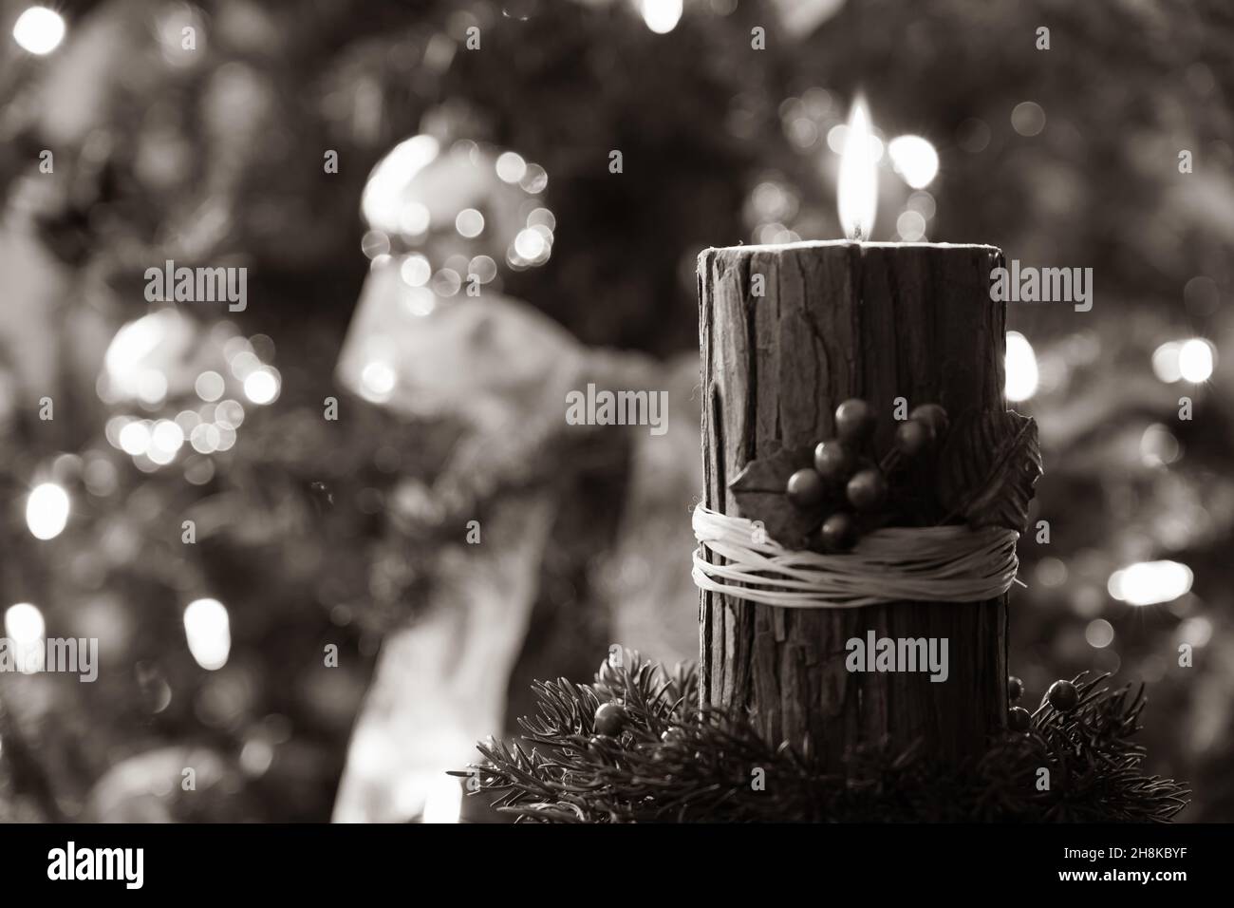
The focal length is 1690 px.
In this image, is the lit candle seen at (793, 402) narrower than 0.14 m?
1. No
2. Yes
2
What's the overall length of the lit candle seen at (793, 402)?
1. 0.329 m
2. 0.037 m
3. 0.077 m
4. 0.159 m
4
I need to know which is larger in reality, the pine needle garland or the candle top rim.
1. the candle top rim
2. the pine needle garland
2
Give me the range from the camera to the candle top rim.
1. 0.405 m
2. 0.638 m
3. 0.257 m
1
